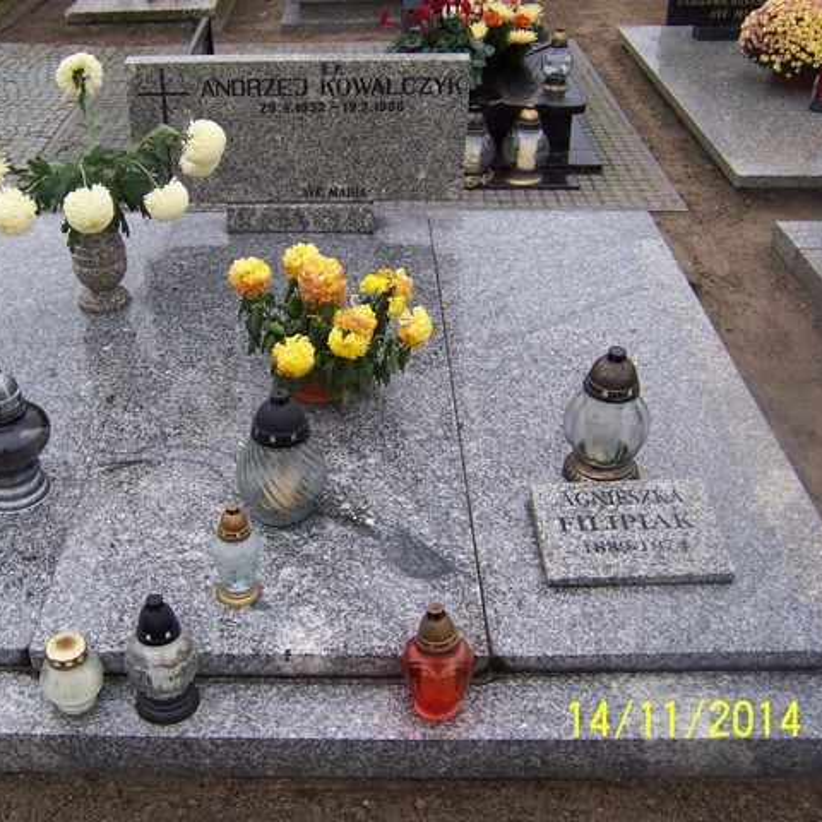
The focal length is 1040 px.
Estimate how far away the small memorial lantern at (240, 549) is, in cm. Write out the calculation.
Endpoints: (234, 503), (238, 608)
Actual size: about 18.9 cm
Size in pixels = sqrt((238 - 234)^2 + (608 - 503)^2) = 105 px
Depth = focal length * actual size / size in pixels = 1040 * 18.9 / 105 = 187.2 cm
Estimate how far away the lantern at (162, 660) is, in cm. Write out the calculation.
Endpoints: (153, 594), (166, 725)
Actual size: about 22.0 cm
Size in pixels = sqrt((166 - 153)^2 + (725 - 594)^2) = 132 px
Depth = focal length * actual size / size in pixels = 1040 * 22.0 / 132 = 173.3 cm
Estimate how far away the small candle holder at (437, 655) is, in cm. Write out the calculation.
Endpoints: (437, 602), (437, 723)
Actual size: about 19.9 cm
Size in pixels = 723 - 602 = 121 px
Depth = focal length * actual size / size in pixels = 1040 * 19.9 / 121 = 171.0 cm
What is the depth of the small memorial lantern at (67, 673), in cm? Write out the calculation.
Endpoints: (70, 630), (70, 716)
Actual size: about 14.9 cm
Size in pixels = 716 - 630 = 86 px
Depth = focal length * actual size / size in pixels = 1040 * 14.9 / 86 = 180.2 cm
